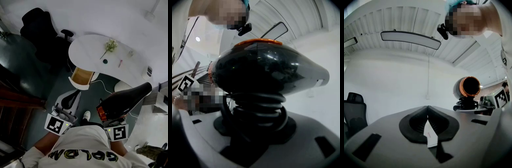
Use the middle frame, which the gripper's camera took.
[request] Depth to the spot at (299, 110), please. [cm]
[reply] 55.3 centimeters
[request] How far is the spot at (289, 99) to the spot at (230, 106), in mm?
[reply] 4322 millimeters
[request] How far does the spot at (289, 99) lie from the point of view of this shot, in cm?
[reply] 72.5 centimeters
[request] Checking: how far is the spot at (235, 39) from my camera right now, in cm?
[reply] 91.3 centimeters
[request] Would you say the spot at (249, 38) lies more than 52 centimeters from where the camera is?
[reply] yes
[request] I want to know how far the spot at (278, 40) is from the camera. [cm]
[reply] 88.9 centimeters
